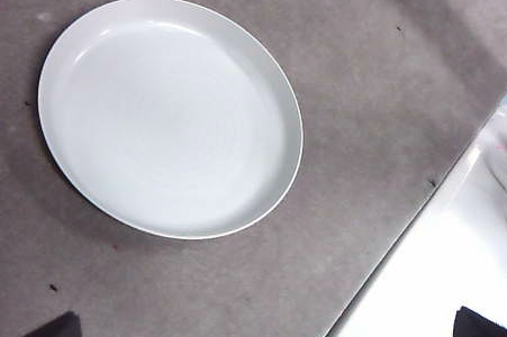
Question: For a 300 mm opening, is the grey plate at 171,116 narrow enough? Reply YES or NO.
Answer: YES

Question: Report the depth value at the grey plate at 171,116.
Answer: 37.3 cm

